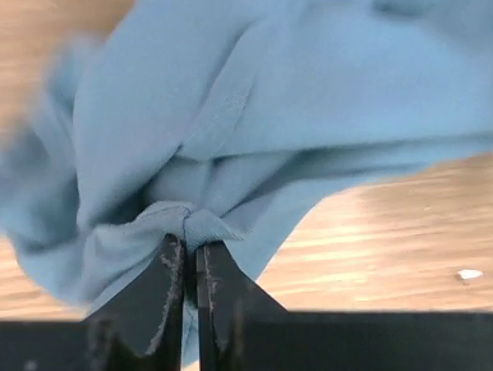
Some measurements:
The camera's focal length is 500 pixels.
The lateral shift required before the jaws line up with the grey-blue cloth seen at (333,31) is 6.8 cm right.
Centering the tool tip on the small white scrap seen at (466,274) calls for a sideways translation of 19.4 cm right.
